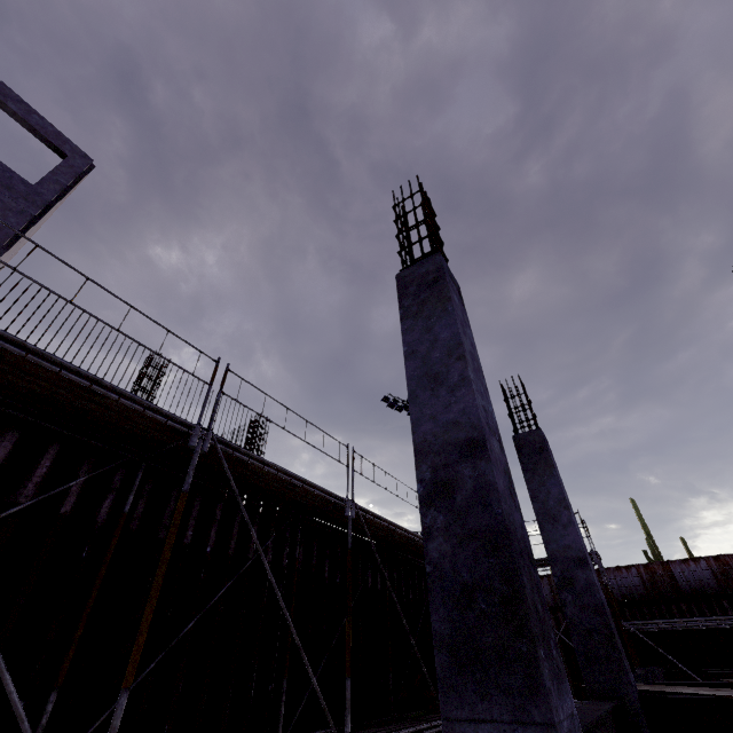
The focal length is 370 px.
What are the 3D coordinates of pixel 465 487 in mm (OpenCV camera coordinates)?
(717, 875, 2654)

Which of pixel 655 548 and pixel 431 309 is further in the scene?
pixel 655 548

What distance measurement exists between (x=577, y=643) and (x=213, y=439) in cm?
640

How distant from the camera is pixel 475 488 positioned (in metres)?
2.61

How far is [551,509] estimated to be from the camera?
22.0 feet

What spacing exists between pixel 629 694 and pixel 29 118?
2072cm

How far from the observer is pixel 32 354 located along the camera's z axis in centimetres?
436

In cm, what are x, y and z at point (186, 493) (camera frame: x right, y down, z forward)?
(-251, 176, 510)

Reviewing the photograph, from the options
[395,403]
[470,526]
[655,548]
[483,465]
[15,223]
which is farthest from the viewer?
[655,548]

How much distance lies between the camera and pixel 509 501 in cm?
268

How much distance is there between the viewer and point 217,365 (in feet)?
21.1

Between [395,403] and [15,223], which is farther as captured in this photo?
[395,403]

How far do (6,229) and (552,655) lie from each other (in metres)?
15.0

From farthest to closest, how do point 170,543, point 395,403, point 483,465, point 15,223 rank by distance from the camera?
point 395,403, point 15,223, point 170,543, point 483,465

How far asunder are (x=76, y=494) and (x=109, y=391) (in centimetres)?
179

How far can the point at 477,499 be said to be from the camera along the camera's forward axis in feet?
8.40

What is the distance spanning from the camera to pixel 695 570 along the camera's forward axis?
74.5 ft

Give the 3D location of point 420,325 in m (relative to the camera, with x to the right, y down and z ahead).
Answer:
(0.57, -0.42, 3.81)

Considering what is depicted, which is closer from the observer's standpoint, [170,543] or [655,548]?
[170,543]

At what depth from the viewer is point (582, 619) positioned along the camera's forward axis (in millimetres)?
5680

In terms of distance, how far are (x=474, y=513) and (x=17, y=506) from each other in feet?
19.0

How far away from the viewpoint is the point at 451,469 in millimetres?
2787

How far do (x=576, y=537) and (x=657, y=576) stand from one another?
27.3 m
